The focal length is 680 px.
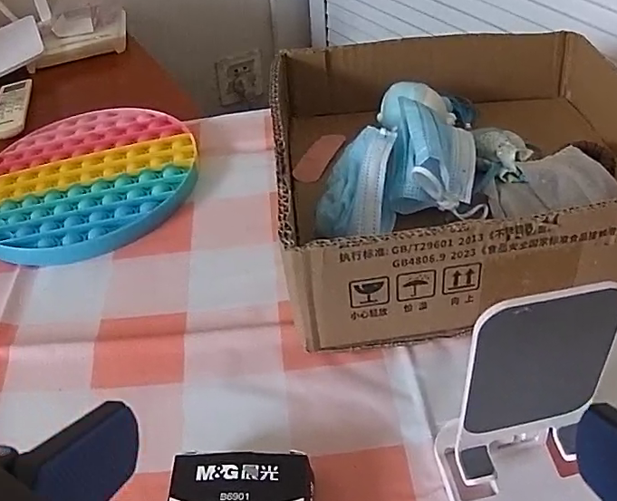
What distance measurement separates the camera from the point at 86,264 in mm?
445

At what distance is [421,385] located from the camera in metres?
0.348

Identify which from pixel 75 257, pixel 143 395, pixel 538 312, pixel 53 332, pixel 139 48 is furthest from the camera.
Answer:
pixel 139 48

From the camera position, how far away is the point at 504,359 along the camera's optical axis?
247mm

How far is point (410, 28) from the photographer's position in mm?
900

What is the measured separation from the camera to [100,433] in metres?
0.120

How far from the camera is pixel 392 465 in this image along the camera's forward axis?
313mm

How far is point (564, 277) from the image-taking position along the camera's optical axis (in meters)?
0.348

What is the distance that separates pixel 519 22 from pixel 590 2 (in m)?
0.112

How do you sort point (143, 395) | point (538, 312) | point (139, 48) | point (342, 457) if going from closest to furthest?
point (538, 312) < point (342, 457) < point (143, 395) < point (139, 48)

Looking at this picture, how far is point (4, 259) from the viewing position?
45.1 cm

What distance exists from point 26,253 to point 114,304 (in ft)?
0.283

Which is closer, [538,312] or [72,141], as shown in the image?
[538,312]

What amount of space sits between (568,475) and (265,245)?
244 mm

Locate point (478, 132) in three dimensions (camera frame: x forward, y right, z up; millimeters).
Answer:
(459, 119, 83)

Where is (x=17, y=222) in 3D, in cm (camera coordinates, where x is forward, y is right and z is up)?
(46.7, -21.5, 2.1)

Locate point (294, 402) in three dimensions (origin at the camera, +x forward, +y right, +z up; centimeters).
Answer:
(34.7, -0.8, -7.9)

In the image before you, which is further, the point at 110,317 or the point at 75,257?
the point at 75,257

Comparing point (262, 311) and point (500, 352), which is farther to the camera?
point (262, 311)

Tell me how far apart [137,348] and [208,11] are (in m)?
0.826

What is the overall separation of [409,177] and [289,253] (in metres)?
0.115

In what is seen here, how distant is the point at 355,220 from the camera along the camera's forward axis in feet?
1.278

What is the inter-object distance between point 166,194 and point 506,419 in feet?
0.973
